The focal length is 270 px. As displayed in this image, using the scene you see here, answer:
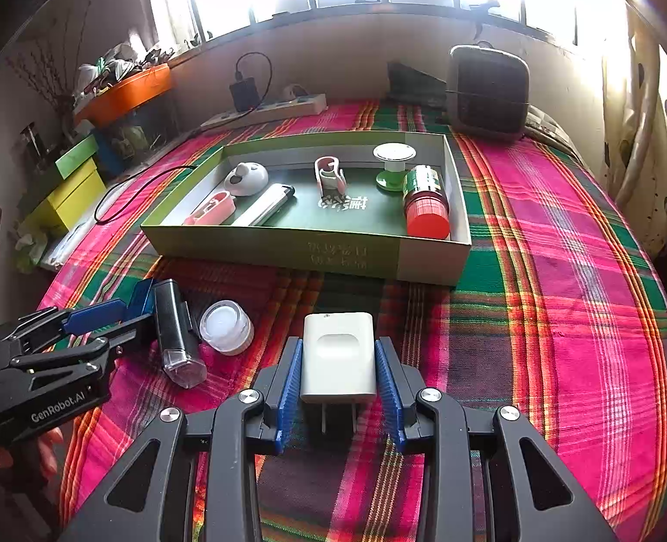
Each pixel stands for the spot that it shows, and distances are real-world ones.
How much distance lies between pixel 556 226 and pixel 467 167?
111 millimetres

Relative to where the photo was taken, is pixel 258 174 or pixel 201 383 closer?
pixel 201 383

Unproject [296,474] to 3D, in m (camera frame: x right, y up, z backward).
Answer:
(-0.017, -0.090, -0.093)

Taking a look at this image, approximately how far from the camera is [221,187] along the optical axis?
26.4cm

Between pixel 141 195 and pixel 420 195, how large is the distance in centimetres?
39.1

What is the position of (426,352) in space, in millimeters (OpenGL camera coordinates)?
(47, -41, -124)

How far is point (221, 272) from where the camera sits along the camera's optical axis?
0.180 meters

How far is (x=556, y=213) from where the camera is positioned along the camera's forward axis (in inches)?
7.06

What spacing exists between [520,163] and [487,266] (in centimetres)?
20.0

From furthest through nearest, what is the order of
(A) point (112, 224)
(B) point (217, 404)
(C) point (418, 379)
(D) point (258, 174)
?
(A) point (112, 224) > (D) point (258, 174) > (B) point (217, 404) > (C) point (418, 379)

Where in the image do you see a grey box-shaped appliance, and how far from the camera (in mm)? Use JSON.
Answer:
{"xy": [488, 90], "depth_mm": 241}

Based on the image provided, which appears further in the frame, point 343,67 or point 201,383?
point 343,67

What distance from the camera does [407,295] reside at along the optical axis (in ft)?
0.483

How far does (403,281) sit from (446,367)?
0.187ft

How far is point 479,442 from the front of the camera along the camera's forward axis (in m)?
0.060

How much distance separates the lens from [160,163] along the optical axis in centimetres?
40.8

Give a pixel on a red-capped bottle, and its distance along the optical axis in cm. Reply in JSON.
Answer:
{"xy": [424, 203], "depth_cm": 15.4}

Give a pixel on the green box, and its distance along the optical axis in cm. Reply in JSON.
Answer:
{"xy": [273, 246], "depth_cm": 15.8}

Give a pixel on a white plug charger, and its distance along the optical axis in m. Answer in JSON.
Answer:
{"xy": [338, 356], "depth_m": 0.108}

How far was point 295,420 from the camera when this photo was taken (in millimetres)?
110

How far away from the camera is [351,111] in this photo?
1.323 ft
